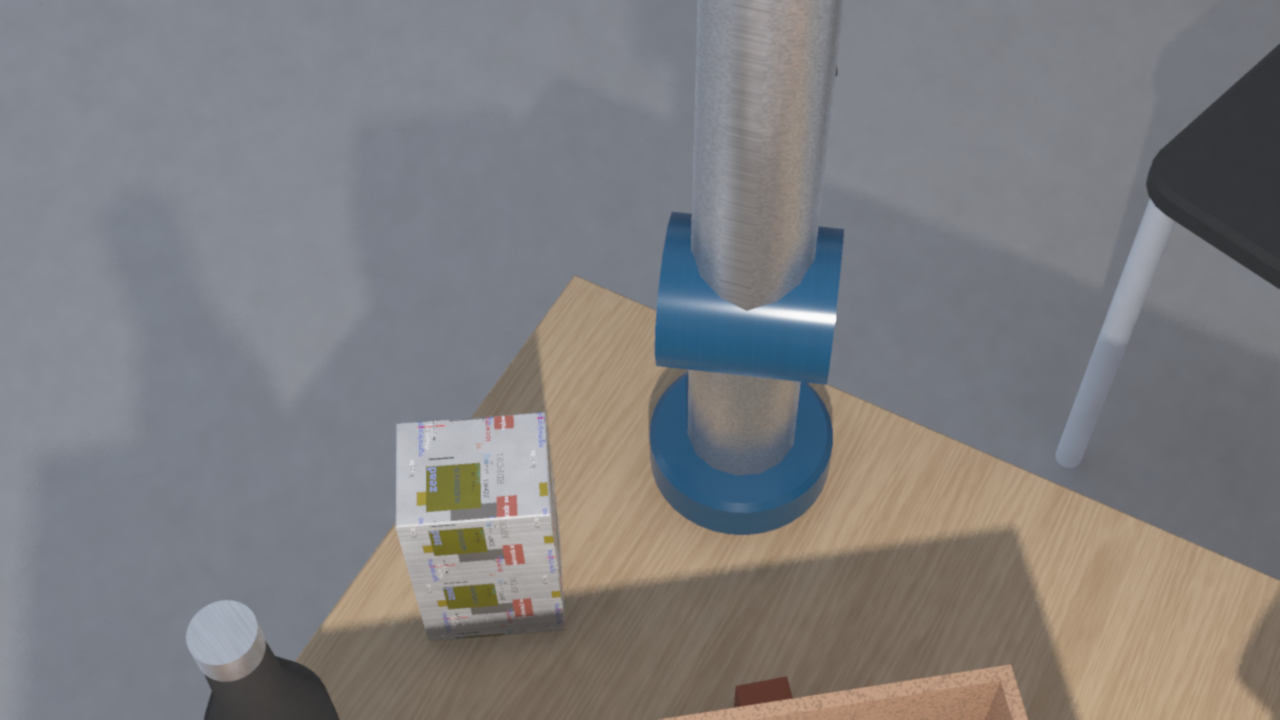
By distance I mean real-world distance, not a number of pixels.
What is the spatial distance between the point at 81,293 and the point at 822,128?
4.563 feet

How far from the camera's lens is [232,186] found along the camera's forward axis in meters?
2.009

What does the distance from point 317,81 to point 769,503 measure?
134.8 centimetres

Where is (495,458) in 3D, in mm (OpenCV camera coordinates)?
(-75, 51, 841)

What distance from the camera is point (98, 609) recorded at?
1.679 metres

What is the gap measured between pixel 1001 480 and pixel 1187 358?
3.096 ft

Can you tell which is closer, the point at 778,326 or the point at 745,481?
the point at 778,326

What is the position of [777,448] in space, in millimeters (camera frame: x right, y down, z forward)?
(80, 52, 938)

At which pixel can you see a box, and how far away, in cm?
(480,525), 82.5 cm

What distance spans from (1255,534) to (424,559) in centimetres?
115.0

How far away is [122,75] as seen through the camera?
6.965 ft

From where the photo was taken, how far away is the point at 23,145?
2.055 m

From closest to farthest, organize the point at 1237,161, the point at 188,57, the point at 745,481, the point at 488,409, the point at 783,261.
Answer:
the point at 783,261 < the point at 745,481 < the point at 488,409 < the point at 1237,161 < the point at 188,57

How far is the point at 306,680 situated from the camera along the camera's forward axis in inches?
29.50

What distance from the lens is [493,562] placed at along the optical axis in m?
0.858

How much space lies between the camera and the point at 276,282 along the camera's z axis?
192.1cm

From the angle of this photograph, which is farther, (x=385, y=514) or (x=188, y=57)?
(x=188, y=57)

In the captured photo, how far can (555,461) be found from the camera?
999 millimetres
